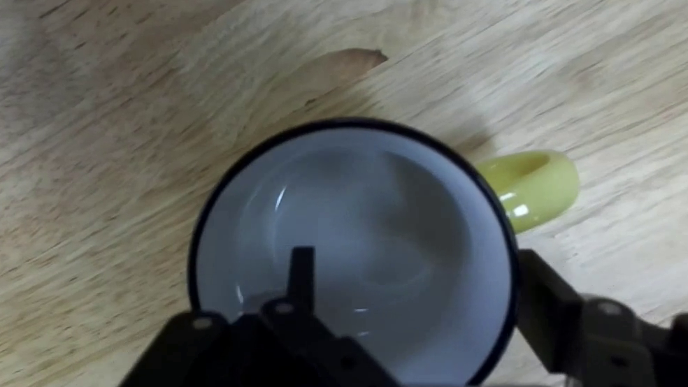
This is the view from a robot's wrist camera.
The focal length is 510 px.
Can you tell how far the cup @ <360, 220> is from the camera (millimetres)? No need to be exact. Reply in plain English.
The camera sees the cup @ <360, 220> at a depth of 217 millimeters.
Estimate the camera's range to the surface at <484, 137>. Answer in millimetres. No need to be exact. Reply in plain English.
The camera is separated from the surface at <484, 137> by 225 millimeters.
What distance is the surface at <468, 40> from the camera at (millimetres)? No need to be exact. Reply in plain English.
The distance from the camera to the surface at <468, 40> is 220 millimeters.
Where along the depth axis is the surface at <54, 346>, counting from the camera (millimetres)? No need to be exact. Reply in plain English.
From the lens, the surface at <54, 346> is about 246 millimeters away.
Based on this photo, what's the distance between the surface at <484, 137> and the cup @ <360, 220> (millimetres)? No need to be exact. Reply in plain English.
A string stretched from the surface at <484, 137> to the cup @ <360, 220> would measure 65 millimeters.
